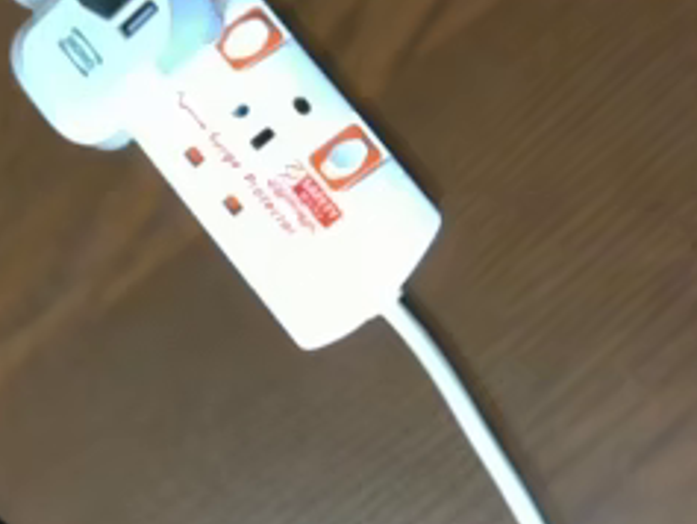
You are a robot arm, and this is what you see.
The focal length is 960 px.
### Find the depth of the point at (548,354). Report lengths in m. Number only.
0.35

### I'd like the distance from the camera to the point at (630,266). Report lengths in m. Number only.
0.35

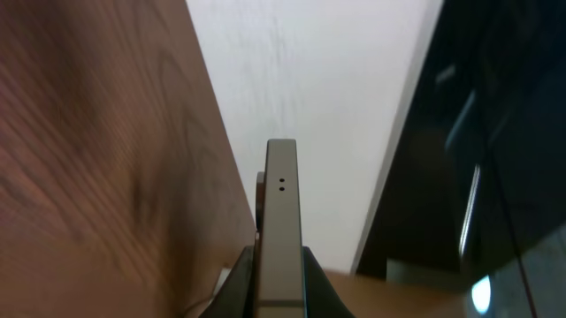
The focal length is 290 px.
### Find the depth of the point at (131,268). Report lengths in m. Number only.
0.42

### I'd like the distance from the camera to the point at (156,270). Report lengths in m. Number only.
0.48

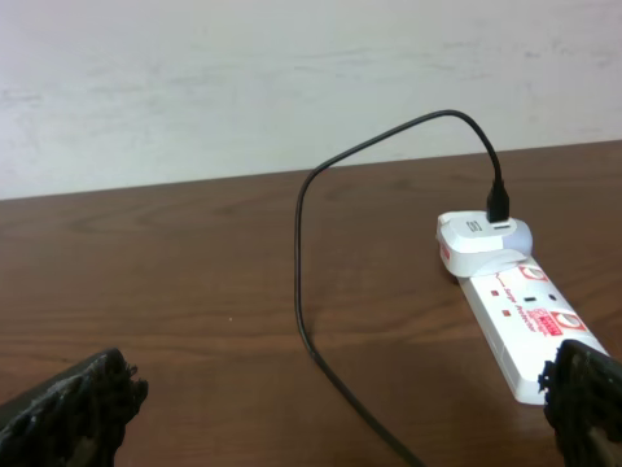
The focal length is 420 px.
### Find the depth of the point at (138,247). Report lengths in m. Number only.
0.49

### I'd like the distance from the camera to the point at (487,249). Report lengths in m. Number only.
0.32

